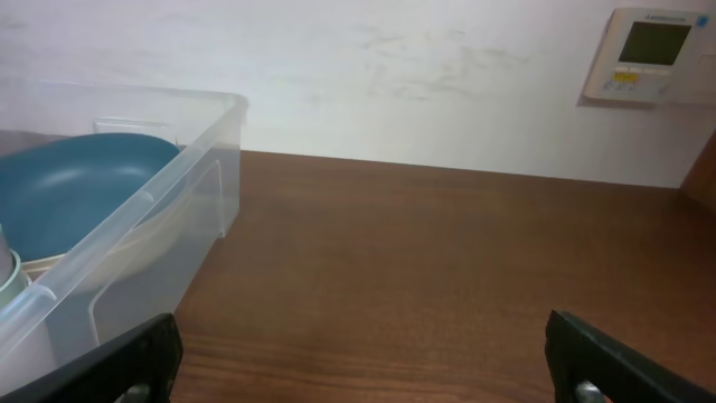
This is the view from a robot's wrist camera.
Find which of the surface at (192, 361) and the thermostat panel at pixel (651, 55) lies farther from the camera.
thermostat panel at pixel (651, 55)

depth of the surface at (554, 219) relative to the surface at (133, 283), how much more
Give it in centimeters. Number only.
26.9

If I'm looking through this camera, how far away is the surface at (618, 181) in centimeters? Number only.
62.4

The surface at (104, 265) closer than the surface at (360, 167)? Yes or no?
yes

How far back from the lens is the surface at (562, 46) in centimeters? Number only.
52.2

How far from the surface at (562, 46) is the thermostat panel at pixel (651, 55) in centimeters? Number only.
12.4

